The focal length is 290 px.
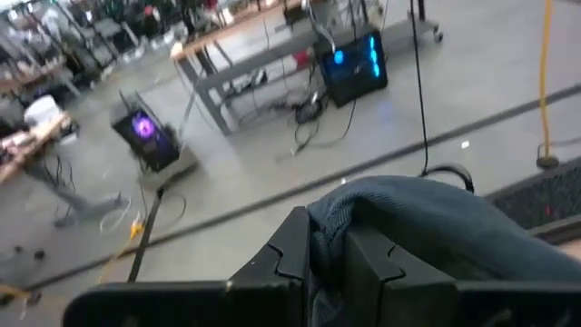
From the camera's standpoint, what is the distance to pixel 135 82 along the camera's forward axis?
201.51 inches

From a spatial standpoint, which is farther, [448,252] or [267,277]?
[448,252]

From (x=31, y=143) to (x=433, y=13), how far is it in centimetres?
371.5

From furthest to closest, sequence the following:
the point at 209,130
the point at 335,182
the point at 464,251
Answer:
the point at 209,130, the point at 335,182, the point at 464,251

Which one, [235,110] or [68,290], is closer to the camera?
[68,290]

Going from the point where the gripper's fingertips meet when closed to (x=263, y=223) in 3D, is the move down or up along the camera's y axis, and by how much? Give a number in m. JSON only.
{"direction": "down", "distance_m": 0.326}

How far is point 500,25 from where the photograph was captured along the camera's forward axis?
94.18 inches

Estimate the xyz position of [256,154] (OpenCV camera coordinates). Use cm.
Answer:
(-29.0, -9.4, 234.2)

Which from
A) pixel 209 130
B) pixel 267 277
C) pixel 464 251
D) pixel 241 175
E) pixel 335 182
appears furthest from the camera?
pixel 209 130

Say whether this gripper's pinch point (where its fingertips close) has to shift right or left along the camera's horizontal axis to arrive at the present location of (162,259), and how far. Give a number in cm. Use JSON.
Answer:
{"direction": "left", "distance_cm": 84.3}

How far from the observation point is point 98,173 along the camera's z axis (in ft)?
10.34

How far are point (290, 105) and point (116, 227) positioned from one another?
1.75 meters

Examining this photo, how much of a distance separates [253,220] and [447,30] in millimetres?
2430

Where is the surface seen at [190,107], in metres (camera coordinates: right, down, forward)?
(-1.246, -0.716, 3.558)

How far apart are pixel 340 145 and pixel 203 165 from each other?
119.0cm

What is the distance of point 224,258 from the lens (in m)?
1.69

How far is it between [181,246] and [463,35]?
2.80m

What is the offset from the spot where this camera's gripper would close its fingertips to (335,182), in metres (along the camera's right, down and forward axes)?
(0.252, 0.076, 1.710)

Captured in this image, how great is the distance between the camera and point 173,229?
2.05 m

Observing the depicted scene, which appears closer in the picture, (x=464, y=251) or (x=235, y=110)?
(x=464, y=251)

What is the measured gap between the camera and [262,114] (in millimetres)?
2763

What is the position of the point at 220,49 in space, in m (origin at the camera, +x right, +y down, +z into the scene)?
(-0.736, -1.184, 2.960)

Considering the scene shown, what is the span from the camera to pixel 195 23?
2350 mm

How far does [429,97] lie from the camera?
2.07m

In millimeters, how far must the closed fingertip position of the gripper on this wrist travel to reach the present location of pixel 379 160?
1788

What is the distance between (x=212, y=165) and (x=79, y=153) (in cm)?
254.4

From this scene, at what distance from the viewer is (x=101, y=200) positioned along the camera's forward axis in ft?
8.50
